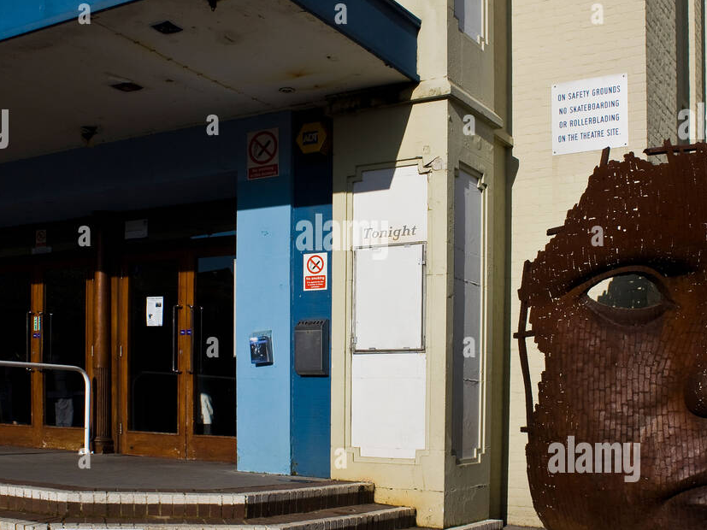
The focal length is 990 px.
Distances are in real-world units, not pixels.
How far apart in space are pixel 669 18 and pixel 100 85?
19.5 feet

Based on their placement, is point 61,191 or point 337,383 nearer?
point 337,383

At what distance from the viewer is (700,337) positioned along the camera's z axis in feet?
22.3

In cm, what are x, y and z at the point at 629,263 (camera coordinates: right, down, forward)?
(195, -1, 701)

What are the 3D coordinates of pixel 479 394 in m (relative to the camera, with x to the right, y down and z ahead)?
(1.10, 1.14, 8.70)

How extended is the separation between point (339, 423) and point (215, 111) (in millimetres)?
3076

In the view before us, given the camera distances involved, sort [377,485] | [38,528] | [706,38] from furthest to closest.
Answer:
[706,38] > [377,485] > [38,528]

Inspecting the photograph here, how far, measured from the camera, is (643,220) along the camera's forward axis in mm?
6946

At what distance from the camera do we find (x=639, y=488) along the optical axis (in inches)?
272

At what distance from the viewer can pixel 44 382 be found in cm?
1154

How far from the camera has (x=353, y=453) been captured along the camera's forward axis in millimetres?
8295

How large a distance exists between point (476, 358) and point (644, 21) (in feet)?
11.6

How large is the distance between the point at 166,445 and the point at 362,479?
289 cm

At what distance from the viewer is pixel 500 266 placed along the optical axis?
9439 mm

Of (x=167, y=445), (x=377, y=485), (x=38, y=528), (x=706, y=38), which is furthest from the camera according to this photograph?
(x=706, y=38)

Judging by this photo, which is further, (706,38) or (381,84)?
(706,38)

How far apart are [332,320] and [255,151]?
1771 mm

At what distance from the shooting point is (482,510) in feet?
28.4

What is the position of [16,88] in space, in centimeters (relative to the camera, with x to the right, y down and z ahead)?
(-293, -153, 860)

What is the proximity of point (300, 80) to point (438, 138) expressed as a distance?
4.07 ft

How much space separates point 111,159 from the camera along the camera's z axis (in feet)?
33.1

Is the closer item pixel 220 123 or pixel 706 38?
pixel 220 123

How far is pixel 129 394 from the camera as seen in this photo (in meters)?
10.7
